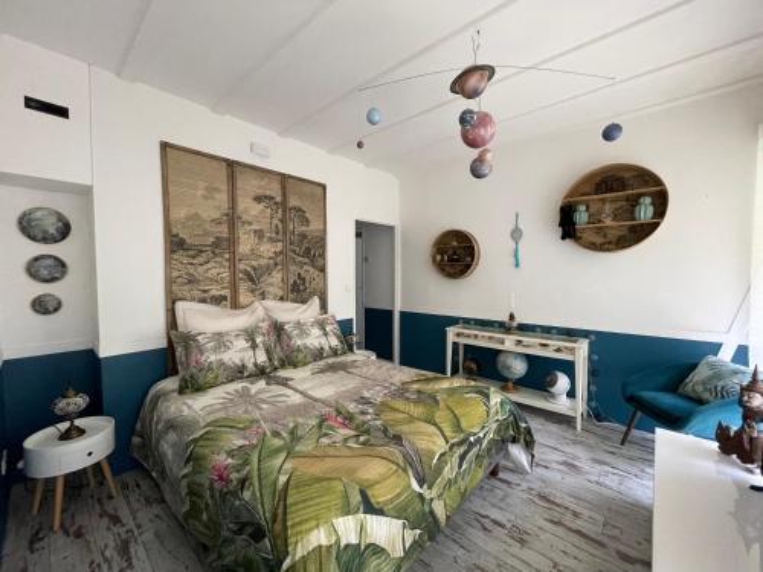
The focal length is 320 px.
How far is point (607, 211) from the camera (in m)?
2.88
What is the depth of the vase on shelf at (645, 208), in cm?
264.5
